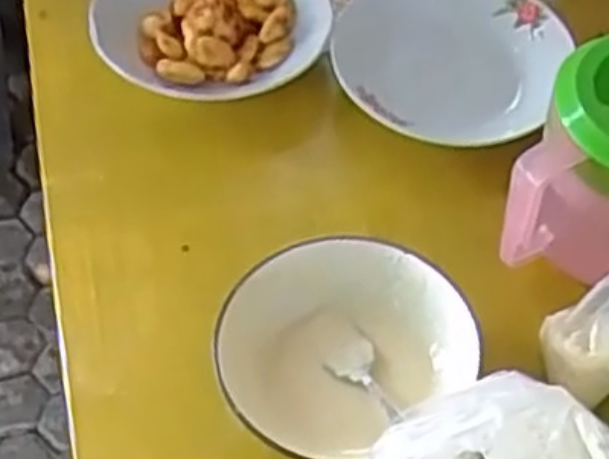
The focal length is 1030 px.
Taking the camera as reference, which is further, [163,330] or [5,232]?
[5,232]

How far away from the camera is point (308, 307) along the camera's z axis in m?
0.73

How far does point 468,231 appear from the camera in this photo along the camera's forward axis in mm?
801

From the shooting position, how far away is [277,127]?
86.4 centimetres

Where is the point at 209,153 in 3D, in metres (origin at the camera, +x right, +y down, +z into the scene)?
(-0.076, -0.061, 0.857)

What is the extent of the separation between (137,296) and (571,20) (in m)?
0.50

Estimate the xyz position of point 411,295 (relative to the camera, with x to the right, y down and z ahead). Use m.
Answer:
(0.075, 0.046, 0.715)

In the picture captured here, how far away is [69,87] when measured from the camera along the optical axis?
0.86 meters

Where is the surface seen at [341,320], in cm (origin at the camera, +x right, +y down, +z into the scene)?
(2.6, 6.4, 72.2)

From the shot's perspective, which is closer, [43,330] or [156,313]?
[156,313]

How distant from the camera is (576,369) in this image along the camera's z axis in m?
0.68

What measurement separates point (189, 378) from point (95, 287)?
109mm

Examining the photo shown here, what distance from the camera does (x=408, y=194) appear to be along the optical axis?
83.1 cm

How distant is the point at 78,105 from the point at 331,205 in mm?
217

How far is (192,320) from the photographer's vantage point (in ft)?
2.49

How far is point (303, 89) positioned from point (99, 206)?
19.1cm

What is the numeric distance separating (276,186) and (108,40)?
18.2cm

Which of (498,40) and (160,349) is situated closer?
(160,349)

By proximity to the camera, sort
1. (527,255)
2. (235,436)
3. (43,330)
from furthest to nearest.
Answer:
1. (43,330)
2. (527,255)
3. (235,436)

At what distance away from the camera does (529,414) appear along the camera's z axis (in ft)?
1.93

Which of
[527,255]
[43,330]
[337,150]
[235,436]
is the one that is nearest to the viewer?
[235,436]

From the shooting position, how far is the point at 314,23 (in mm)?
885

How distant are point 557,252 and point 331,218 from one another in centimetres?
18.2
